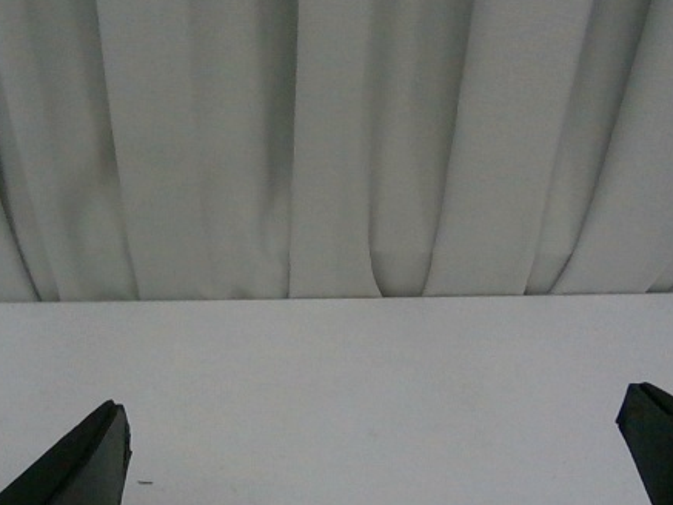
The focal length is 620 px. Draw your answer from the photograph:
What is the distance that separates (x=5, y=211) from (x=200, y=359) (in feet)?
0.738

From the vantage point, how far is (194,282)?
1.904ft

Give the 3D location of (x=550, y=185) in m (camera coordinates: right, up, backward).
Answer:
(0.185, 0.058, -0.544)

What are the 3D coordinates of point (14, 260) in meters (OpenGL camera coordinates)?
(-0.303, -0.008, -0.558)

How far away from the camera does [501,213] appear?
1.780 ft

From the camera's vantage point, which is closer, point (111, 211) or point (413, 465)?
point (413, 465)

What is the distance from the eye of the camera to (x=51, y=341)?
0.536m

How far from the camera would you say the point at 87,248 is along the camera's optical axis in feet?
1.840

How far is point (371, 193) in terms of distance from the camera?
1.757 feet

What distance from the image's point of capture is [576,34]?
1.507 ft

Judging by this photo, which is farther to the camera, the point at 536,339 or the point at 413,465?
the point at 536,339

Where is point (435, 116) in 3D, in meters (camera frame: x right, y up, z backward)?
(0.079, 0.110, -0.505)

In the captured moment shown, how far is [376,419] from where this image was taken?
0.465 meters

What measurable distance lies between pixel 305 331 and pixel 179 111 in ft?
0.729

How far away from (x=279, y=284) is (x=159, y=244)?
120 millimetres

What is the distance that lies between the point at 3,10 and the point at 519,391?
48.3 centimetres

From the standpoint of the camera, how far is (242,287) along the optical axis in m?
0.588

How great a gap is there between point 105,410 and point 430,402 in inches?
16.36

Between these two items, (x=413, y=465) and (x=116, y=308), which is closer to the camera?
(x=413, y=465)

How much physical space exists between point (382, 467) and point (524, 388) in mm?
146

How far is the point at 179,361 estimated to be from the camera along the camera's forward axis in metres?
0.518
